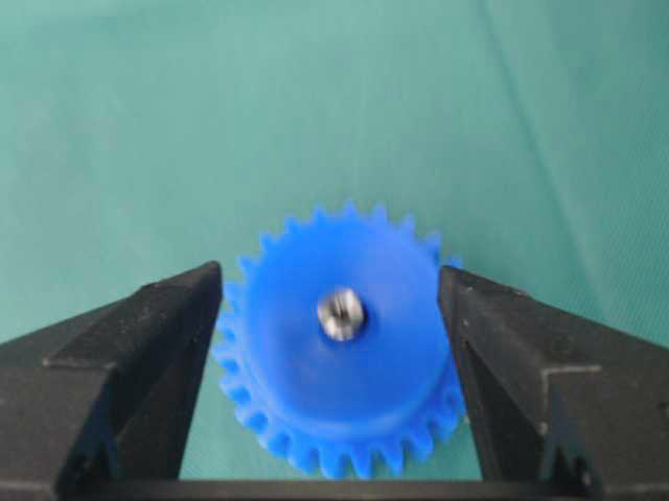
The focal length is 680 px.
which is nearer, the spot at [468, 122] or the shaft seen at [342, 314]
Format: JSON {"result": "shaft seen at [342, 314]"}
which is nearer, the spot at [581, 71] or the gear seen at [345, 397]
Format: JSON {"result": "gear seen at [345, 397]"}
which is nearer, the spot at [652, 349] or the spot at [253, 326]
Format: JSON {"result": "spot at [652, 349]"}
